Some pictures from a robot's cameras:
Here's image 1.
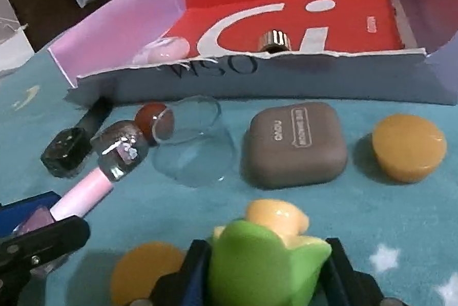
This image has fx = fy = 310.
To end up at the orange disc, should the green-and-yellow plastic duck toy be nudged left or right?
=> right
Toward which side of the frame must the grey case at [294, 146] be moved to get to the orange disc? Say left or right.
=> right
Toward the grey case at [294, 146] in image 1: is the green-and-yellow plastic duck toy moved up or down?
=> up
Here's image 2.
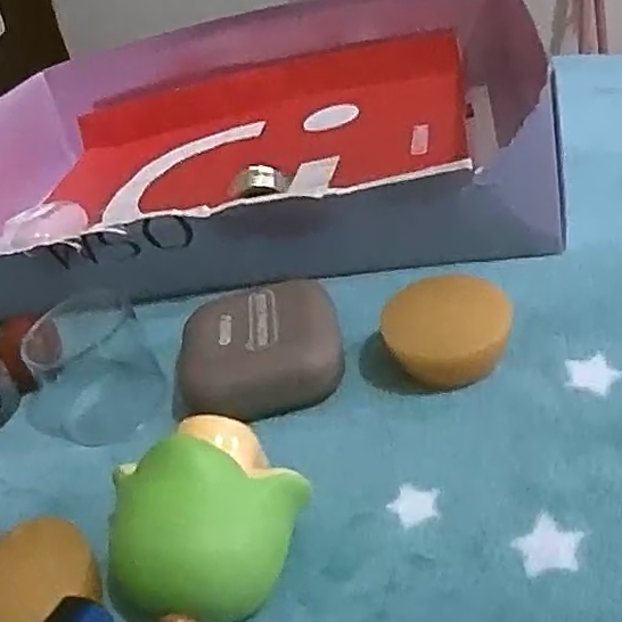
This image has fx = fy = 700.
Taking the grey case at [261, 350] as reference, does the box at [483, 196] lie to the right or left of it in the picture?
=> right
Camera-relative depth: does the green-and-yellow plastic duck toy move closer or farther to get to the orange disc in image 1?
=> farther
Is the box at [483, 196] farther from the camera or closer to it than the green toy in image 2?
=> farther
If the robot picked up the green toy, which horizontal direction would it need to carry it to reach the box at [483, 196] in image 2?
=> right
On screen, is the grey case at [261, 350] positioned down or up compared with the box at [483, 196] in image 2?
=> down
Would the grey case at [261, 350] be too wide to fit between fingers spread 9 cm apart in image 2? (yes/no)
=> no
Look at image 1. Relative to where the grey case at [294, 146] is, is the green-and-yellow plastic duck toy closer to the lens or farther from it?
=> closer
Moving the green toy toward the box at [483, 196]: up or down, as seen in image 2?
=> up
